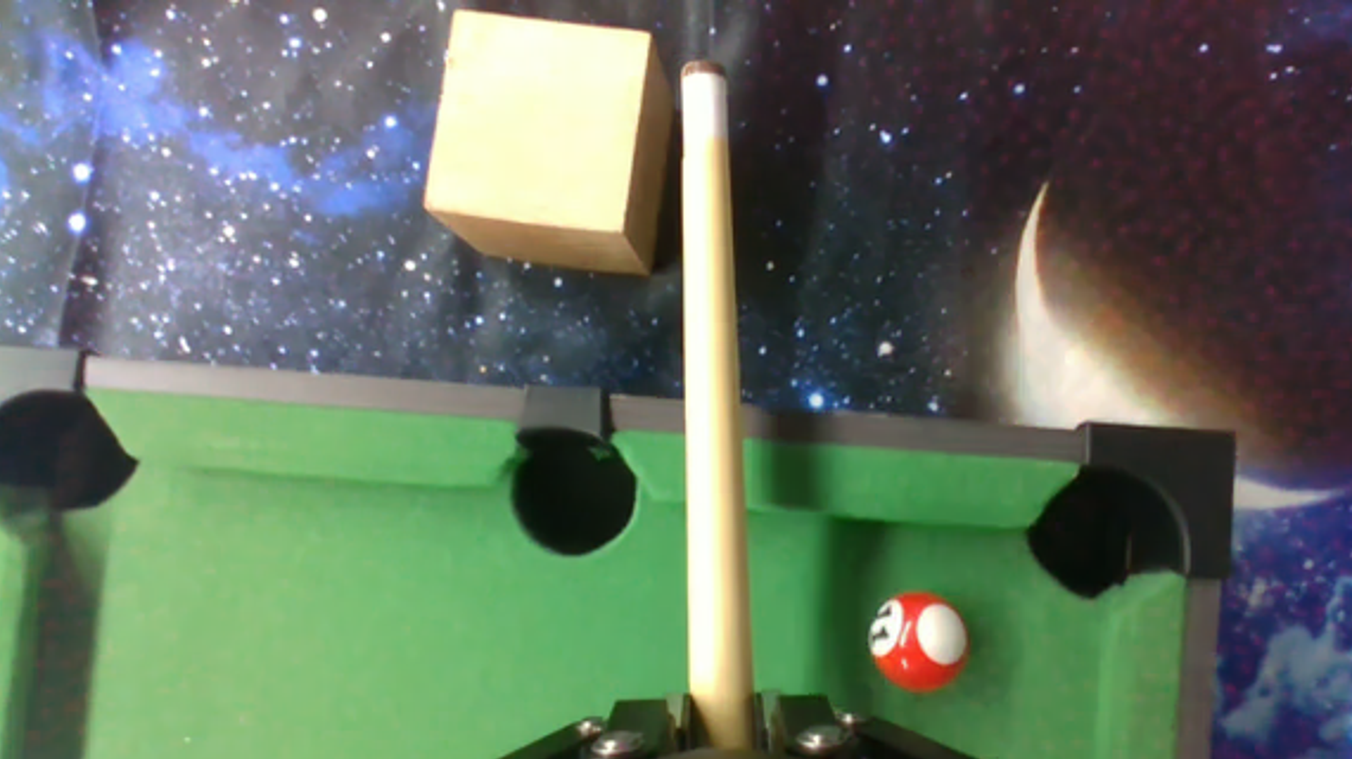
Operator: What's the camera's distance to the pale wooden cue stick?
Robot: 16.7 centimeters
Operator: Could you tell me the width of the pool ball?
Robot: 2.4 centimeters
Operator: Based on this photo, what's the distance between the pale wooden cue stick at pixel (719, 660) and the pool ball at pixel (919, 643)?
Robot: 11.4 centimeters
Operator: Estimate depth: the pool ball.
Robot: 26.8 centimeters
